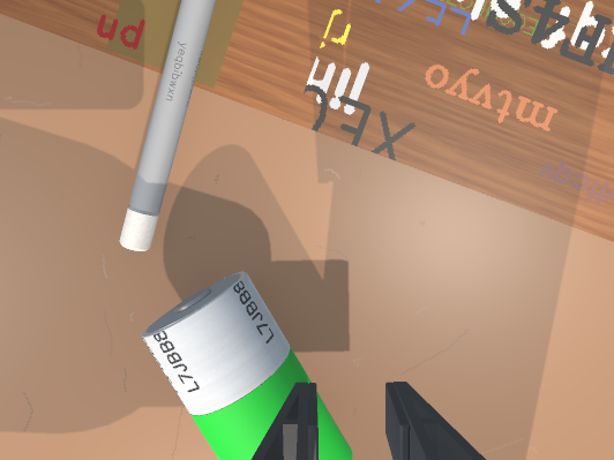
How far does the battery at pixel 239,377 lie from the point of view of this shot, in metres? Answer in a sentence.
The battery at pixel 239,377 is at a depth of 0.128 metres.
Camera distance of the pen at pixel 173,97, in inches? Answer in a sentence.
Looking through the camera, the pen at pixel 173,97 is about 5.6 inches away.
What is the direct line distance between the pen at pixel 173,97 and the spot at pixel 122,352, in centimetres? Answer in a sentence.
The direct distance between the pen at pixel 173,97 and the spot at pixel 122,352 works out to 8.1 centimetres.
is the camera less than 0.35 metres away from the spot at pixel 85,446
yes
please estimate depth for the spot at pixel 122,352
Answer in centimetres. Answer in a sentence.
The spot at pixel 122,352 appears at a camera distance of 16.0 centimetres.
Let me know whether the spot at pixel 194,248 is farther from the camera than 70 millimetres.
yes
